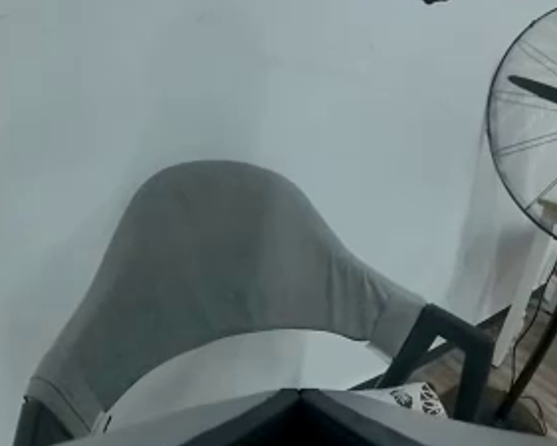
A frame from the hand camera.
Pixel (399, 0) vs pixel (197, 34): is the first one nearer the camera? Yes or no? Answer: No.
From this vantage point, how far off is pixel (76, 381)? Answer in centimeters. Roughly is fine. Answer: 24 cm.
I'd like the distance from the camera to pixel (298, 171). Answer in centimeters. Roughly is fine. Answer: 59 cm.
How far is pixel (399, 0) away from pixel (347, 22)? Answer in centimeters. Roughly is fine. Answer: 18 cm.
